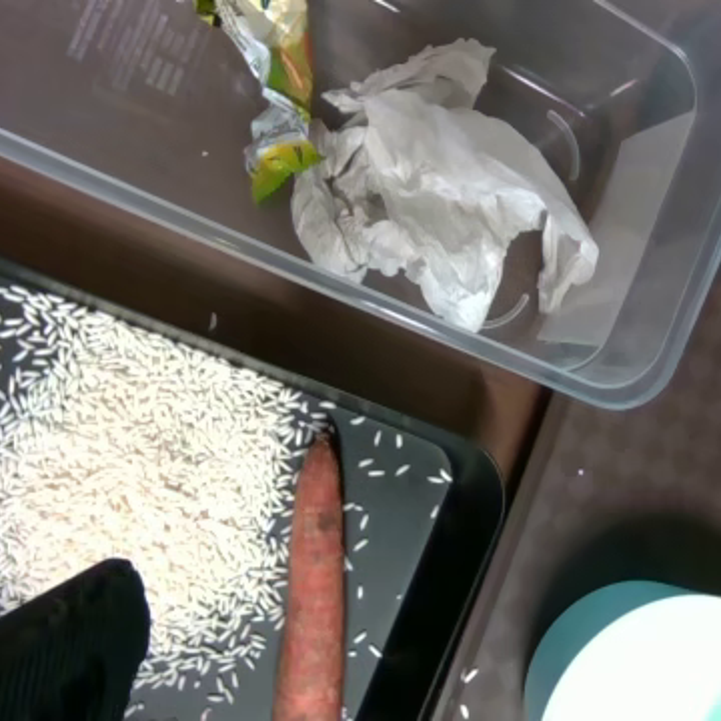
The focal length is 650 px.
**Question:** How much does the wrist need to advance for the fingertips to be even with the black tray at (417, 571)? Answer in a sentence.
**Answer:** That'd be 5.4 in.

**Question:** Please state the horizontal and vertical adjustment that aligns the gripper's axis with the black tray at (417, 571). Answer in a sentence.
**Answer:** The in-plane displacement from the gripper axis to the black tray at (417, 571) amounts to 0.3 in to the left and 5.1 in down.

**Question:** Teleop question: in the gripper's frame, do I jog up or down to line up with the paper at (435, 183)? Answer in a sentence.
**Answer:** In the tool frame, the vertical direction toward the paper at (435, 183) is up.

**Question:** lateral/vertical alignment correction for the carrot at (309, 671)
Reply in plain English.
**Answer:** 1.9 in to the left and 5.5 in down to line up with the carrot.

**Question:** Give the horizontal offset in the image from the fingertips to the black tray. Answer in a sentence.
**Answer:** That's 0.3 in to the left.

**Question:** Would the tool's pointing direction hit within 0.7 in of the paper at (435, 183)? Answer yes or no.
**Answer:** no

